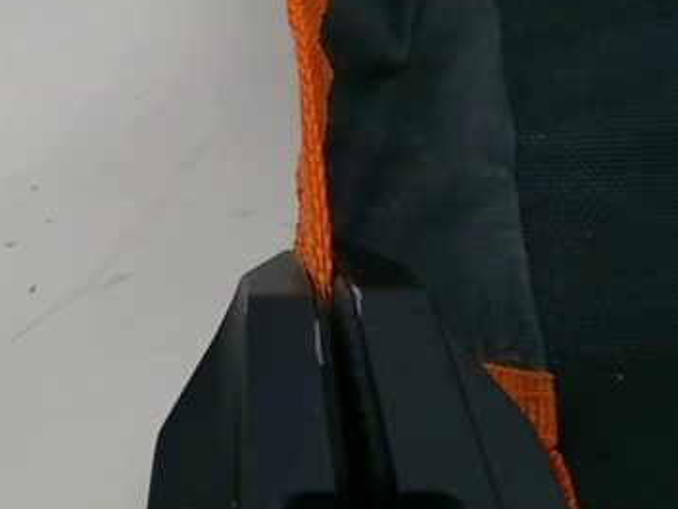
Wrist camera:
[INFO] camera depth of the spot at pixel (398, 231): 13.0 centimeters
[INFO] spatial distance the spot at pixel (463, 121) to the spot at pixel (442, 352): 7.7 centimeters
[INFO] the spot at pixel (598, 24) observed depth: 14.9 centimeters
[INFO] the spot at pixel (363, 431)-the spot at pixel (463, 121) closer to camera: the spot at pixel (363, 431)
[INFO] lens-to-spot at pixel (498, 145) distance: 13.7 centimeters
